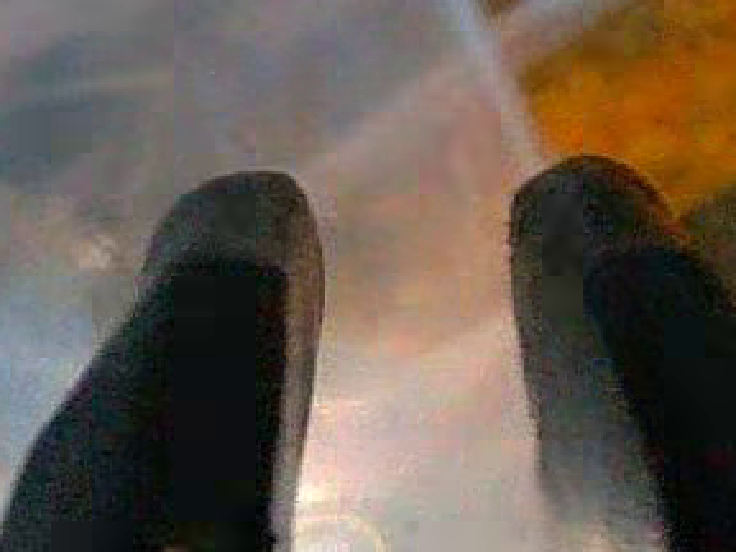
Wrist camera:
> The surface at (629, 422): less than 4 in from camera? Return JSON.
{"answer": true}
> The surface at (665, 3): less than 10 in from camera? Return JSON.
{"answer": true}
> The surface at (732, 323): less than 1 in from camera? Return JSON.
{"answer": false}
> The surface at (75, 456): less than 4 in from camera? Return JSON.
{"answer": true}
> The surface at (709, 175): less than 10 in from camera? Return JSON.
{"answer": true}
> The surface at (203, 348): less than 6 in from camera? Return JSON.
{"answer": true}
